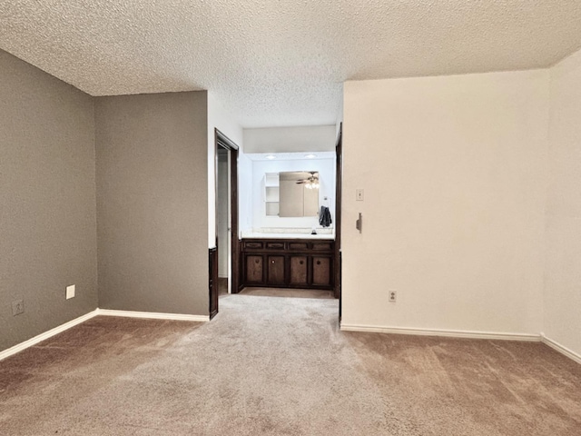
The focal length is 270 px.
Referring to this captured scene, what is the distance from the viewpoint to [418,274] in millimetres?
2623

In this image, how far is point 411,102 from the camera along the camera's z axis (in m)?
2.59

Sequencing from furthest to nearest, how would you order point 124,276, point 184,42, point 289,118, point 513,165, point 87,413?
1. point 289,118
2. point 124,276
3. point 513,165
4. point 184,42
5. point 87,413

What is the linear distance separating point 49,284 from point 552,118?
4.86 m

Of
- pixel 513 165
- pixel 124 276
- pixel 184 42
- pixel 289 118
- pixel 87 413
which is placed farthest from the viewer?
pixel 289 118

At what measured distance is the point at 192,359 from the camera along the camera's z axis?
7.12ft

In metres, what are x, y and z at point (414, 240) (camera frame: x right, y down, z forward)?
(1.21, 0.22, 2.62)

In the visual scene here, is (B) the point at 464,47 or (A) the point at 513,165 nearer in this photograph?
(B) the point at 464,47

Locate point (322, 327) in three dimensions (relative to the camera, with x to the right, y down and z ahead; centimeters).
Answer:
(33, 113, 278)

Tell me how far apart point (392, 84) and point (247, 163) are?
262 cm

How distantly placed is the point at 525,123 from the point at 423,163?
93cm

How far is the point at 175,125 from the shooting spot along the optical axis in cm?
293

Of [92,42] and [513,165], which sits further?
[513,165]

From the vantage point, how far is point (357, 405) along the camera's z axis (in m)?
1.65

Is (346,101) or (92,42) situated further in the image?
(346,101)

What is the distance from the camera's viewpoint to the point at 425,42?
6.68 feet

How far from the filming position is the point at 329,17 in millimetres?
1786

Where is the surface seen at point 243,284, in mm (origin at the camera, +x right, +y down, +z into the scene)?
(-728, 1038, 4191)

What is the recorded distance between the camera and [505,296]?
2.52 meters

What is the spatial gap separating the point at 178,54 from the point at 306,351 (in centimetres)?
270

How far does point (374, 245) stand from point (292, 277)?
68.5 inches

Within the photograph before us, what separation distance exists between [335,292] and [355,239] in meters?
1.36

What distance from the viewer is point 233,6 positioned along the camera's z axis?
169 centimetres
